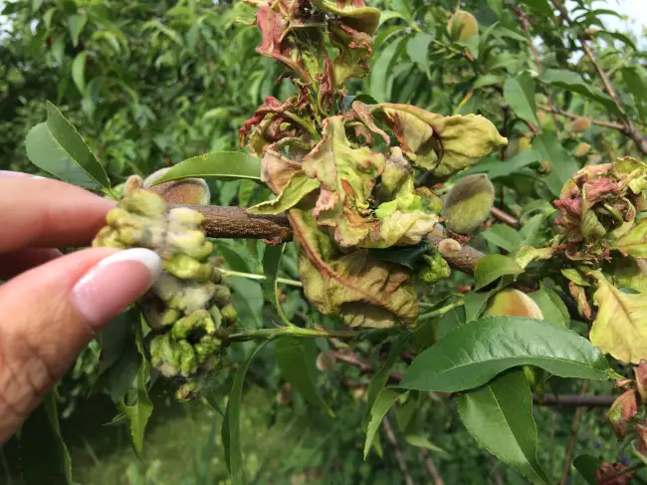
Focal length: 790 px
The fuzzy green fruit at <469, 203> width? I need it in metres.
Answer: It measures about 0.010m.
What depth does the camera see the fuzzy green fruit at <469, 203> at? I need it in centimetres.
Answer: Around 17.9cm.
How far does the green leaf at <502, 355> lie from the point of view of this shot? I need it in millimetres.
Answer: That's 150mm.
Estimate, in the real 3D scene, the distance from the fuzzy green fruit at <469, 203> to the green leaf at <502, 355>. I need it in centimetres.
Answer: It comes to 4.1cm.
